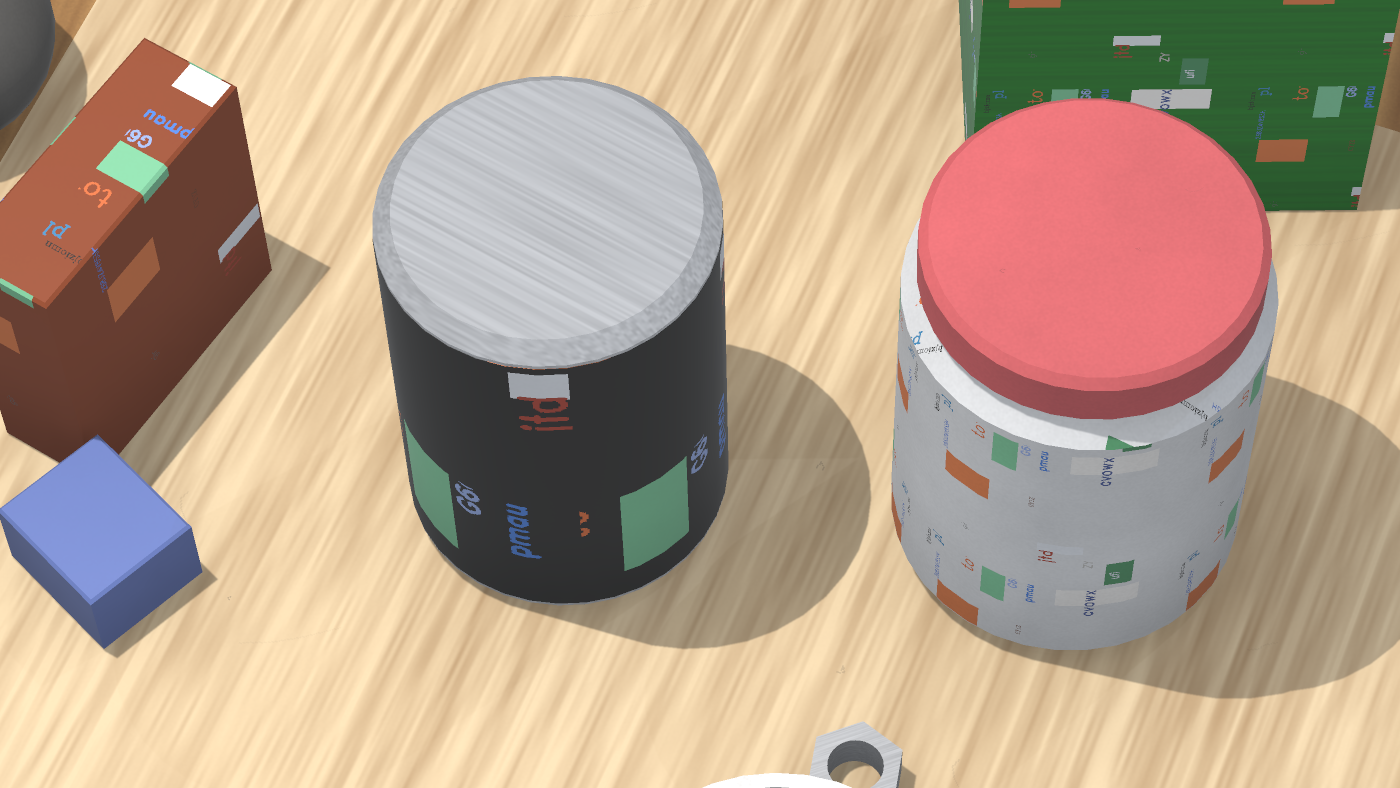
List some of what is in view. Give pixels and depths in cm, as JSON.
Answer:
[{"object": "block", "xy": [100, 541], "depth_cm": 91.5}, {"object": "box", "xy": [125, 253], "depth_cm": 90.5}]

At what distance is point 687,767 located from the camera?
2.977 feet

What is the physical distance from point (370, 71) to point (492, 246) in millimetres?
172

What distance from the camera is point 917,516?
0.905 meters

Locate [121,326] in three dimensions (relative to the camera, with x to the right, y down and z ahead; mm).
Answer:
(-131, -15, 921)

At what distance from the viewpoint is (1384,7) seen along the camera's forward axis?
0.914 meters

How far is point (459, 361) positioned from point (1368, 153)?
0.244 meters

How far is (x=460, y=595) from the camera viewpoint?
0.931 m

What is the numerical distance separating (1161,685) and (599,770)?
0.128 meters

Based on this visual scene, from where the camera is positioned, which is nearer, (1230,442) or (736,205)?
(1230,442)

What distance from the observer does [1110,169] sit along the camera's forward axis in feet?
2.799

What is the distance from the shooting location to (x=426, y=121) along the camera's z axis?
2.855ft

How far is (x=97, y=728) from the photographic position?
915 mm

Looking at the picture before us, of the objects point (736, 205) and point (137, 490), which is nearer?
point (137, 490)

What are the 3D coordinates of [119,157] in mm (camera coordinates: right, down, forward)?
(-129, -53, 904)

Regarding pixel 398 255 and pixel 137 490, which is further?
pixel 137 490

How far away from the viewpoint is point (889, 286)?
0.974 meters

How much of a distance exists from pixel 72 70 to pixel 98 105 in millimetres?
103
